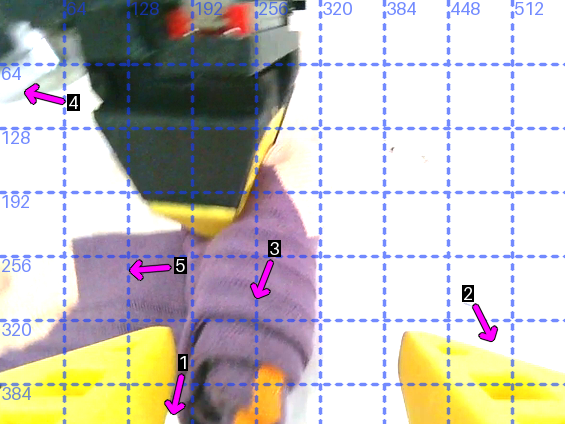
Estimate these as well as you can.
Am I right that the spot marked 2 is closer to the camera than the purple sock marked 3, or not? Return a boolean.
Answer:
False
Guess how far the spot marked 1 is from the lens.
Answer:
146 mm.
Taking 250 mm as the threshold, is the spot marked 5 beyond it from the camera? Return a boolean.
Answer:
False
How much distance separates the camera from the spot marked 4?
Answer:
145 mm.
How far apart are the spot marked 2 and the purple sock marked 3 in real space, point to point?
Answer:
90 mm.
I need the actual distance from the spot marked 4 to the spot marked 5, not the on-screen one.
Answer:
83 mm.
